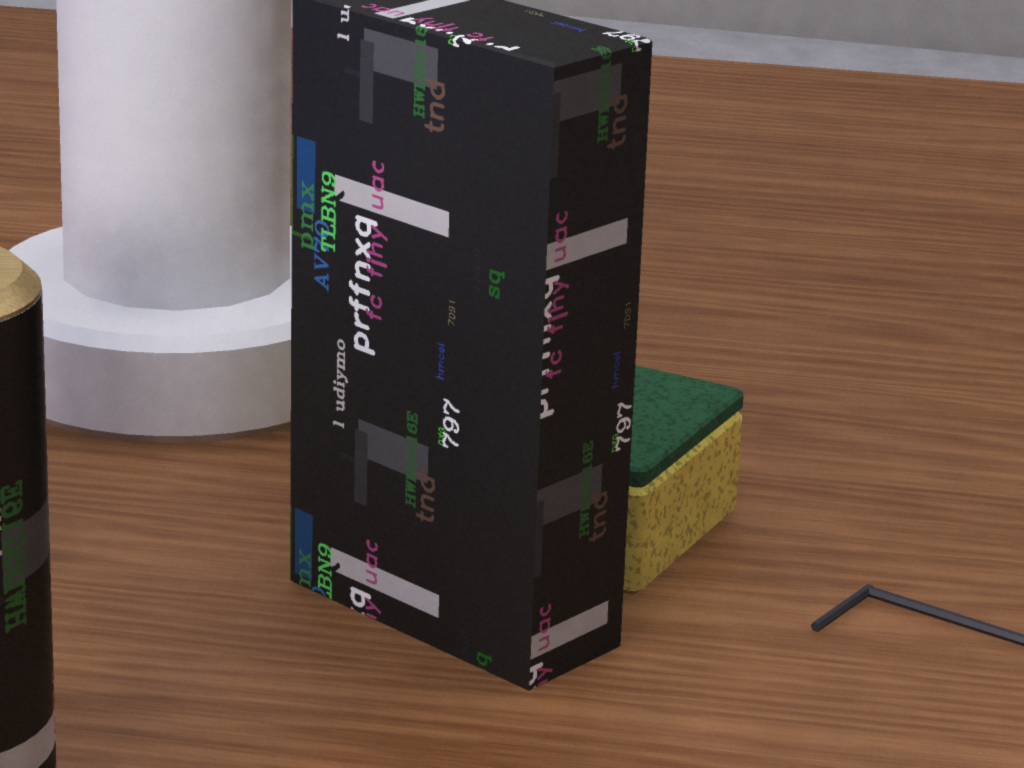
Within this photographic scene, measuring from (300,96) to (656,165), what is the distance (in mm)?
432

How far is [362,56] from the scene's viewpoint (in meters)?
0.716

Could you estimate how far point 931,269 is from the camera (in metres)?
1.046

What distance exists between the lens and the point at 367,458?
75.3 centimetres

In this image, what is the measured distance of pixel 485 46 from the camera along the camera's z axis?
27.02 inches

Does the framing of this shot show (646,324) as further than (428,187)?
Yes

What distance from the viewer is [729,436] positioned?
824 mm

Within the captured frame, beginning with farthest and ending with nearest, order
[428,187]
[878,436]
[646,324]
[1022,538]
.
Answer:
1. [646,324]
2. [878,436]
3. [1022,538]
4. [428,187]

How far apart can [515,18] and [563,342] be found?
0.081m

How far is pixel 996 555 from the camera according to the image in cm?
82.0

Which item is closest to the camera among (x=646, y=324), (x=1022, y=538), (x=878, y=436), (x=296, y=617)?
(x=296, y=617)

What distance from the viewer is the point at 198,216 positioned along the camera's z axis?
0.873 meters

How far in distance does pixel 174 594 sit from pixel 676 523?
14.0 cm

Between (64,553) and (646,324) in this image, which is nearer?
(64,553)

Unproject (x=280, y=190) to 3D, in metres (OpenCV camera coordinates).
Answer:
(-0.072, -0.060, 0.894)

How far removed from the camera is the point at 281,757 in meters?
0.699

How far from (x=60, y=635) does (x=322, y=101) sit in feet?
0.514

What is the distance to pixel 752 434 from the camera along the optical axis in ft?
2.943

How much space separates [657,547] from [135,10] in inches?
8.82

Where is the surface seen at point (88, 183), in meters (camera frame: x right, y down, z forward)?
(-0.129, -0.061, 0.877)

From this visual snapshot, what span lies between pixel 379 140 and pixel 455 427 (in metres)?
0.075

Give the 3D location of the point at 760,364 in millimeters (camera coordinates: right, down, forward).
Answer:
(82, -6, 953)
